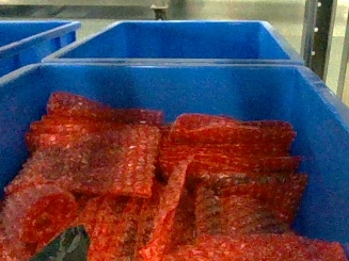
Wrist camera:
the red bubble-wrap bags near [181, 235] lateral offset (centimetres; use signs: + is left)	+4.1
axial distance tip to the red bubble-wrap bags near [181, 235] (centimetres)	18.2
